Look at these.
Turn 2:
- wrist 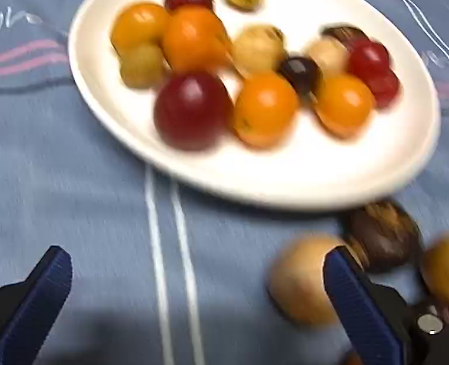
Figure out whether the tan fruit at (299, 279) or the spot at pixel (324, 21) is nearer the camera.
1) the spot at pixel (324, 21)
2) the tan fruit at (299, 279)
2) the tan fruit at (299, 279)
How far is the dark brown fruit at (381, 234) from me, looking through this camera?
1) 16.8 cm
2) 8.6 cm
1) 16.8 cm
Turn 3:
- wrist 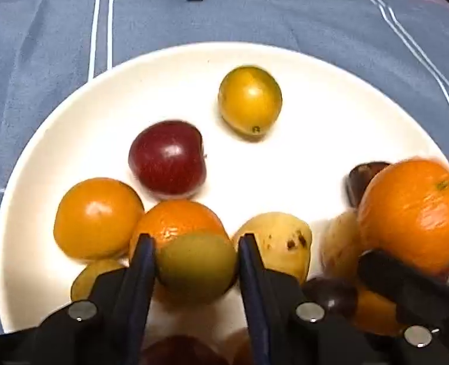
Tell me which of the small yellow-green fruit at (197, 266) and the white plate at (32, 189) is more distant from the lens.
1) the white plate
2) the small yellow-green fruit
1) the white plate
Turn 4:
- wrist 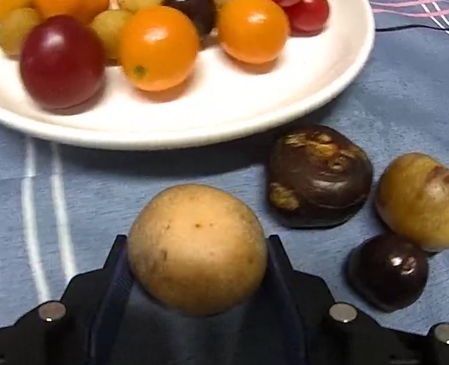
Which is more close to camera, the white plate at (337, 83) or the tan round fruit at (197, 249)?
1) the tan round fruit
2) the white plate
1) the tan round fruit
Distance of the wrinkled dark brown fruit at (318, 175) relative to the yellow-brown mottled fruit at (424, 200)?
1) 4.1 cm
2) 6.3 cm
1) 4.1 cm
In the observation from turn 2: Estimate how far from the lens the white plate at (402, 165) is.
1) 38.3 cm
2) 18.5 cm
2) 18.5 cm
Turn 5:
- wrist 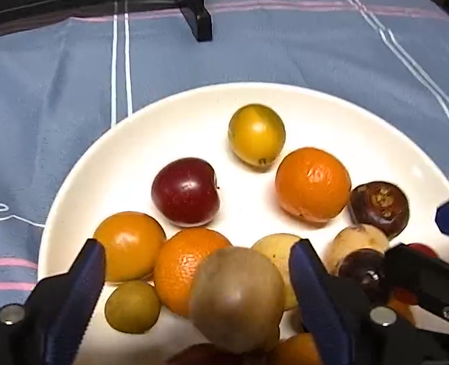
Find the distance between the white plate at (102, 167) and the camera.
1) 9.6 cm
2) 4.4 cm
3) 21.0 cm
3) 21.0 cm
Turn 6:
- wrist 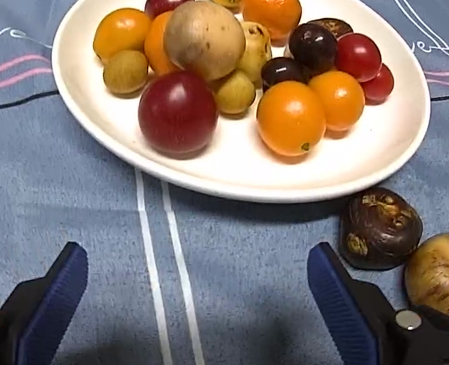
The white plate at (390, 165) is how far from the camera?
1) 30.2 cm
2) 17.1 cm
2) 17.1 cm
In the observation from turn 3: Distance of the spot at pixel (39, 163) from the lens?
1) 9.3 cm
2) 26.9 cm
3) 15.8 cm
3) 15.8 cm
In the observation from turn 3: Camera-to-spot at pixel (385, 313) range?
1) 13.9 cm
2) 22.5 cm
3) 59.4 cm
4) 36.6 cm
1) 13.9 cm
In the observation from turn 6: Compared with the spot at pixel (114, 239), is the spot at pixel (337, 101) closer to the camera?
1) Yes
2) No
2) No
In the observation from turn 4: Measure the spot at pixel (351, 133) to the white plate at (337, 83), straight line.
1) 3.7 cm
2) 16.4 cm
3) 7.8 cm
1) 3.7 cm
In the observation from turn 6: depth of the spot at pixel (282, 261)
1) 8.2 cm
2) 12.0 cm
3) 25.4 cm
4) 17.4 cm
4) 17.4 cm
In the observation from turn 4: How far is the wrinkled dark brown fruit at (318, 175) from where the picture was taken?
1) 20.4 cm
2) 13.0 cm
2) 13.0 cm
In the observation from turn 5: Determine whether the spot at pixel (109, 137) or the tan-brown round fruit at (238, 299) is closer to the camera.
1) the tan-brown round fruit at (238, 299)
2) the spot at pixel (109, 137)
1) the tan-brown round fruit at (238, 299)
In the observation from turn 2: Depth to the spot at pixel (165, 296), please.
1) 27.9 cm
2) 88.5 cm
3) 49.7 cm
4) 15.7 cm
4) 15.7 cm
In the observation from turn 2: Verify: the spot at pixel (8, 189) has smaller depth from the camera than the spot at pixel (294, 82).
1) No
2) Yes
2) Yes
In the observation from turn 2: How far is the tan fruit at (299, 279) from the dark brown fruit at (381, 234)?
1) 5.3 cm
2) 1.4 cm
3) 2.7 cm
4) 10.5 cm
1) 5.3 cm
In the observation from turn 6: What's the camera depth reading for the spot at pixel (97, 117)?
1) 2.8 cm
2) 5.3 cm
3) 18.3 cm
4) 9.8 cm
3) 18.3 cm
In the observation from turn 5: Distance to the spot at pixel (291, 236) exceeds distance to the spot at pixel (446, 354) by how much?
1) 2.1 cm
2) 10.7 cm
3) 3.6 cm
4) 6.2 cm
2) 10.7 cm
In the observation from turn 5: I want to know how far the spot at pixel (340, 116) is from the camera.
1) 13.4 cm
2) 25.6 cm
2) 25.6 cm
